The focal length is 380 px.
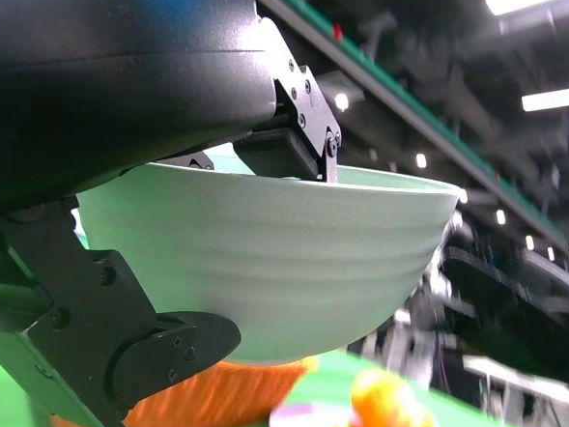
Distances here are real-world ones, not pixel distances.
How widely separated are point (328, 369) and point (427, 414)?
15.12 inches

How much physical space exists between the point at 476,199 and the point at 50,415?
19.513 ft

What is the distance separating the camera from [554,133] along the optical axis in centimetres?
435.8

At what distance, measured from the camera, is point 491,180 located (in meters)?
5.08

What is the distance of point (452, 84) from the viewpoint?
399.3 cm

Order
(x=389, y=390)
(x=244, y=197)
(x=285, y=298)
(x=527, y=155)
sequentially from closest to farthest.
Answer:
(x=244, y=197) → (x=285, y=298) → (x=389, y=390) → (x=527, y=155)

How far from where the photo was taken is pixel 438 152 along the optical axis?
481.4cm

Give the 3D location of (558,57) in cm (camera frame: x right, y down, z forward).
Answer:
(251.7, -143.2, 343.7)

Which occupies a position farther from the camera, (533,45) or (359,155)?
(359,155)

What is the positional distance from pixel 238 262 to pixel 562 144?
555.1 cm

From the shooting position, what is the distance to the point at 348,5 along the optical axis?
3.39m

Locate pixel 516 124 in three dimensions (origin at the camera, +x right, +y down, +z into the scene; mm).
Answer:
(2689, -1037, 4343)

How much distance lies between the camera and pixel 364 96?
4.11 m

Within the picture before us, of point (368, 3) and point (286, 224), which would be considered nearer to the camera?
point (286, 224)

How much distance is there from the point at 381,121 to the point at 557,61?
1756 millimetres

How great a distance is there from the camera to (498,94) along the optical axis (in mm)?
3999

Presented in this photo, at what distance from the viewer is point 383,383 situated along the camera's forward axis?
36.5 cm

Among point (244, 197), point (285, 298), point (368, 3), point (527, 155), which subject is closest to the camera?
point (244, 197)

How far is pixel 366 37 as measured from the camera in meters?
3.67

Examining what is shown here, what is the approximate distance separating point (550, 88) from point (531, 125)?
608 millimetres

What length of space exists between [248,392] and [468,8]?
12.333 feet

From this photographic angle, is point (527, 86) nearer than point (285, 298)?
No

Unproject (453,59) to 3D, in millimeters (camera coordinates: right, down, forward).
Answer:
(1663, -1516, 3701)
